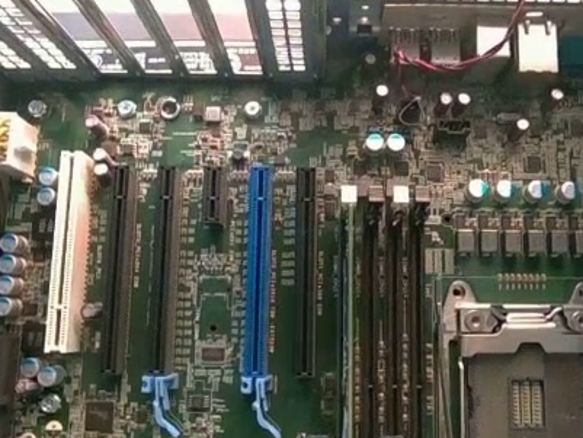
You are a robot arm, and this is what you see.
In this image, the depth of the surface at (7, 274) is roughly 258 millimeters.
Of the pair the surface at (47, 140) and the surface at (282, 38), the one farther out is the surface at (47, 140).
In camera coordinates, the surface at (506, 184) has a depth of 248 millimeters.
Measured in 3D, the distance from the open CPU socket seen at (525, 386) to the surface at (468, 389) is 25 millimeters.
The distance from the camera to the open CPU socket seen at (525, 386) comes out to 239 millimeters.
